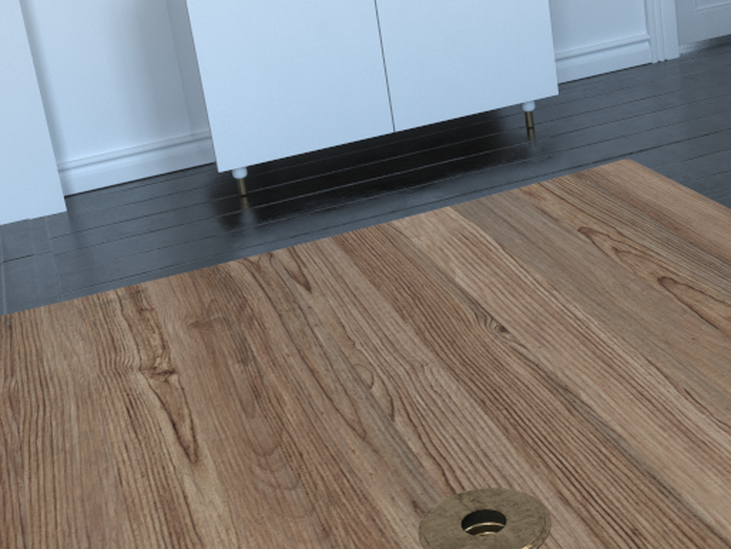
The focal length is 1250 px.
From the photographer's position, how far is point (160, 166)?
4.50m

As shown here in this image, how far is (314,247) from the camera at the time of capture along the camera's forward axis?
159 cm

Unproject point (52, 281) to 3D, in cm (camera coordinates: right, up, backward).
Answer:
(-91, -2, -367)

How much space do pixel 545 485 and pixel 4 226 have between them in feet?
11.4

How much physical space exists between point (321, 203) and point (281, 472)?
2.89m

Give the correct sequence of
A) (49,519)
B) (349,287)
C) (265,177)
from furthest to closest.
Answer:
(265,177) → (349,287) → (49,519)

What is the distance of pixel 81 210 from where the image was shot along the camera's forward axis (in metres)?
4.27

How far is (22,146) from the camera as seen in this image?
13.7 ft

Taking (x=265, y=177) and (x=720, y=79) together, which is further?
(x=720, y=79)

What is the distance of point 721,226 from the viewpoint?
4.72ft

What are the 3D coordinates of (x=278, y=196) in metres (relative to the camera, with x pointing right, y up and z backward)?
(-0.28, 0.26, -4.10)

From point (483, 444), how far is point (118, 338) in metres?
0.50

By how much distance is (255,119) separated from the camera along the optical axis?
400 cm

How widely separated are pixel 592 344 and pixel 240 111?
2.87 m

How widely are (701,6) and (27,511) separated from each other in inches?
175

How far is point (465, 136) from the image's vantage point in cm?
440

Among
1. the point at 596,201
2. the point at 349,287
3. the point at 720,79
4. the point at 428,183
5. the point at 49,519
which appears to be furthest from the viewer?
the point at 720,79

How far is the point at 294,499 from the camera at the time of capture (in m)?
1.06

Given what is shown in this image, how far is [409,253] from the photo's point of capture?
1.52 m

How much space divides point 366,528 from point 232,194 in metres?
3.24

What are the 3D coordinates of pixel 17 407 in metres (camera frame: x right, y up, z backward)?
(-0.35, -0.13, -1.29)

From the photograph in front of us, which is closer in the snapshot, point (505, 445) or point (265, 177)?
point (505, 445)
